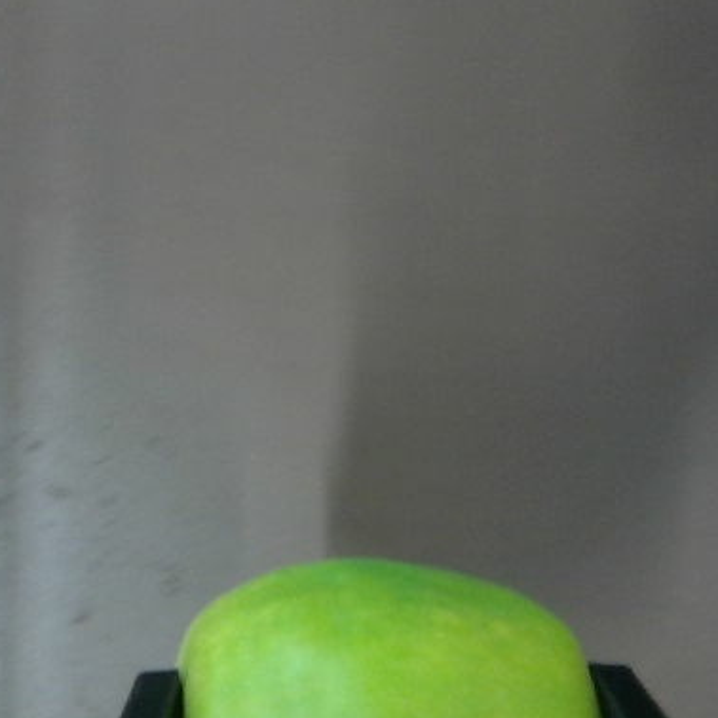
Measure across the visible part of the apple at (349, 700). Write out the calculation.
Real size ≈ 6.7 cm
Opposite edges: (185, 700), (595, 700)
Apparent size = 595 − 185 = 410 px
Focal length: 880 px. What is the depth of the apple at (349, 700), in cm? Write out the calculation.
Distance from the camera = focal length × real size ÷ apparent size = 880 × 6.7 ÷ 410 = 14.4 cm
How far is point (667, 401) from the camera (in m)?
0.23
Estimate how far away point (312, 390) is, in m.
0.23
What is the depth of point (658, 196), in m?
0.22
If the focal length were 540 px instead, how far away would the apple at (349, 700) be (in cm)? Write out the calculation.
Distance from the camera = focal length × real size ÷ apparent size = 540 × 6.7 ÷ 410 = 8.8 cm
